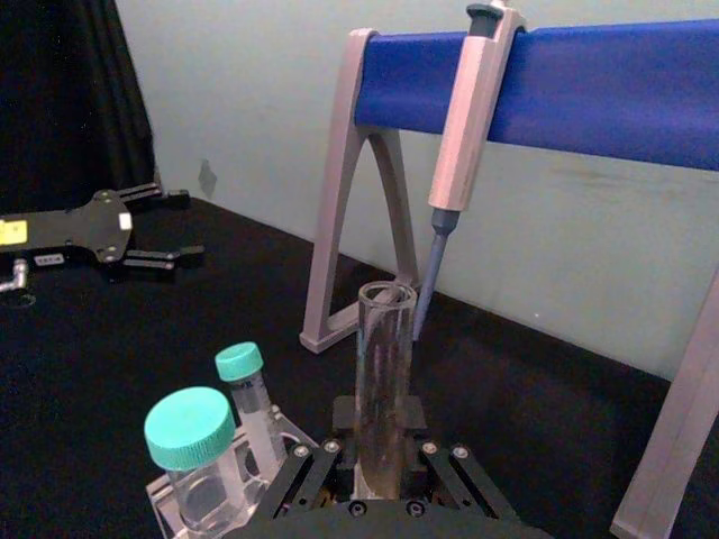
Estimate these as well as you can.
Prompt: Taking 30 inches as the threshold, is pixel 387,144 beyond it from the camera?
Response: No

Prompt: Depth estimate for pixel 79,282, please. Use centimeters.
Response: Approximately 55.8 centimeters.

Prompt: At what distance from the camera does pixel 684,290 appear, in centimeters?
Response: Depth: 34.6 centimeters.

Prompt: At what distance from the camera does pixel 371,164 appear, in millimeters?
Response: Roughly 533 millimeters.

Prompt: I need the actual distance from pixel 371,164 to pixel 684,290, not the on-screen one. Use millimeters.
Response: Roughly 337 millimeters.

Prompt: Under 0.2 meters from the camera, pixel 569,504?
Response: No

